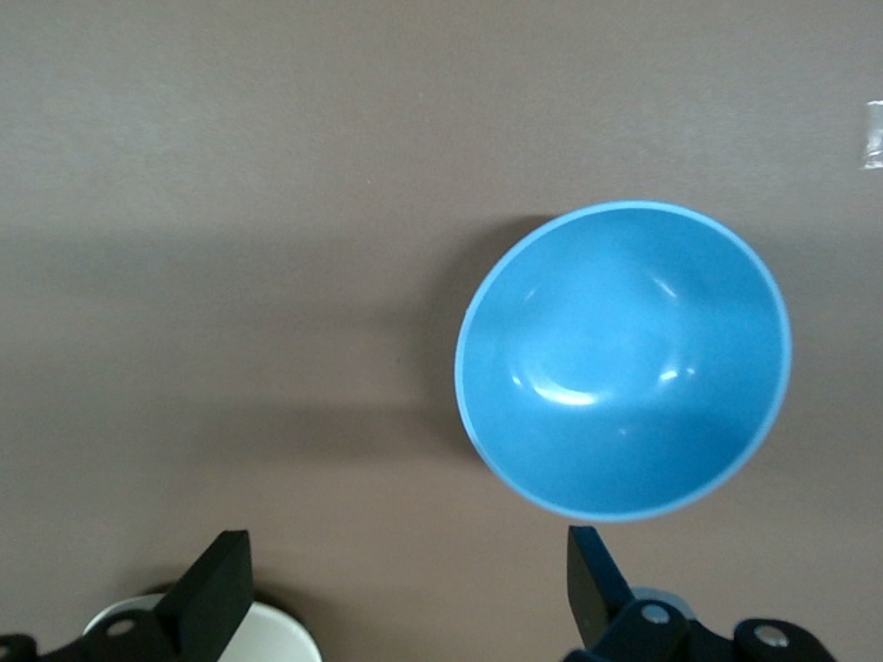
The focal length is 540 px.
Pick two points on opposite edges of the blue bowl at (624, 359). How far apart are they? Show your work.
Actual size ≈ 13.3 cm
Opposite edges: (502, 480), (741, 241)
Apparent size = √((741 − 502)² + (480 − 241)²) = 338 px
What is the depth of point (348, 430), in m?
0.282
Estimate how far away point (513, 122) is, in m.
0.243
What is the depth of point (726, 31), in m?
0.233
